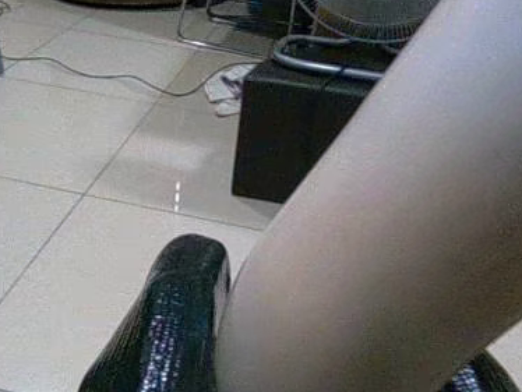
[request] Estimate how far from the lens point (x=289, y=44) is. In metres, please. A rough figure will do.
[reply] 1.26 metres
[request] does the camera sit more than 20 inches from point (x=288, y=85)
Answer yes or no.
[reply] yes
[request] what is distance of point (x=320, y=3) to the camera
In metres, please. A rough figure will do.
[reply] 1.13 metres
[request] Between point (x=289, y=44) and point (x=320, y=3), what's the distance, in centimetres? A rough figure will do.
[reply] 15 centimetres
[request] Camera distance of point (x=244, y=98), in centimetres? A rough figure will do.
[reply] 114 centimetres
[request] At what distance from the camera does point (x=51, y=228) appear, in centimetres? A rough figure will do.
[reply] 110 centimetres
